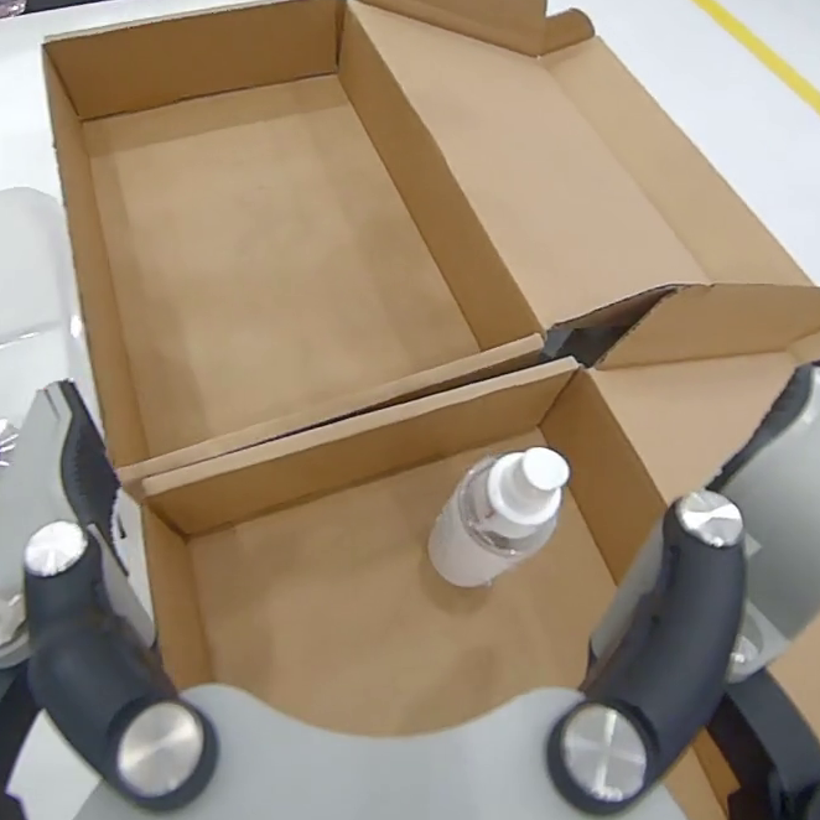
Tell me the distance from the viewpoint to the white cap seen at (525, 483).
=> 19.9 centimeters or so.
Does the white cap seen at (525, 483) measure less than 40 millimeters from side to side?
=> yep
